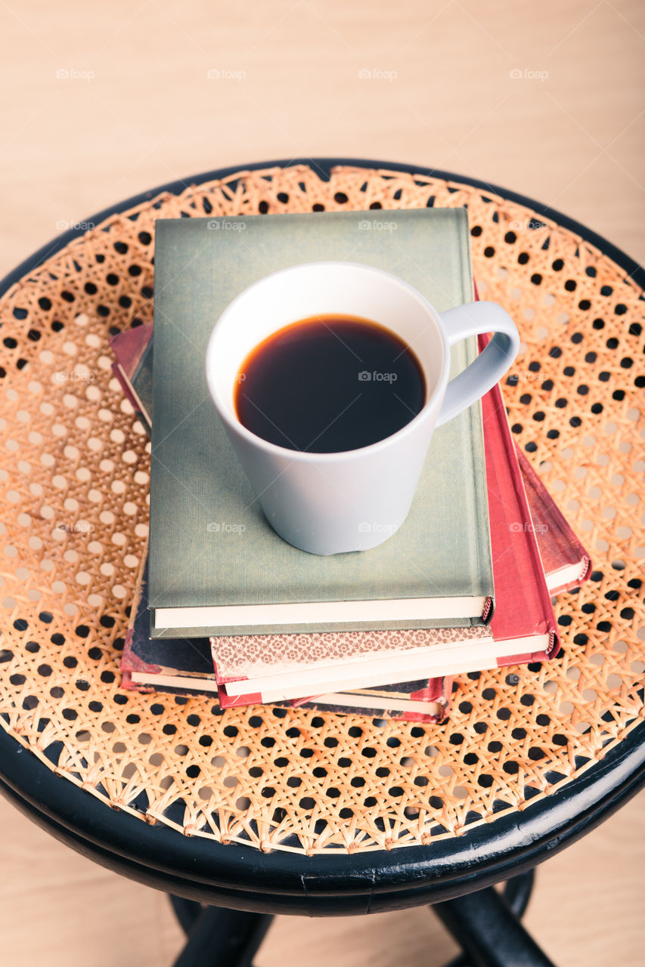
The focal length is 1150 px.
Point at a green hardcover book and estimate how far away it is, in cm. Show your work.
Position in the image: (213, 482)
Opposite edges: (277, 214), (320, 629)
Span in the image = √((320 - 277)² + (629 - 214)²) = 417 px
Physical span ≈ 17.2 cm
Distance = focal length · physical span / span in the image = 1150 · 17.2 / 417 = 47.4 cm
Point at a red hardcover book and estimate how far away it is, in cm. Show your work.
Position in the image: (538, 497)
Opposite edges: (111, 346), (588, 555)
Span in the image = √((588 - 111)² + (555 - 346)²) = 521 px
Physical span ≈ 23.1 cm
Distance = focal length · physical span / span in the image = 1150 · 23.1 / 521 = 51.0 cm
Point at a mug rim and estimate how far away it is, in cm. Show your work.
Position in the image: (339, 452)
Opposite edges: (209, 390), (448, 344)
Span in the image = √((448 - 209)² + (390 - 344)²) = 243 px
Physical span ≈ 8.5 cm
Distance = focal length · physical span / span in the image = 1150 · 8.5 / 243 = 40.2 cm
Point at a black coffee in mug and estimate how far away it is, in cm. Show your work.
Position in the image: (330, 384)
Opposite edges: (237, 393), (423, 376)
Span in the image = √((423 - 237)² + (393 - 376)²) = 187 px
Physical span ≈ 7.2 cm
Distance = focal length · physical span / span in the image = 1150 · 7.2 / 187 = 44.3 cm
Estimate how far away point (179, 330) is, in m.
0.50
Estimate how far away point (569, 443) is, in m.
0.56
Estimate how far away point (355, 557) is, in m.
0.46
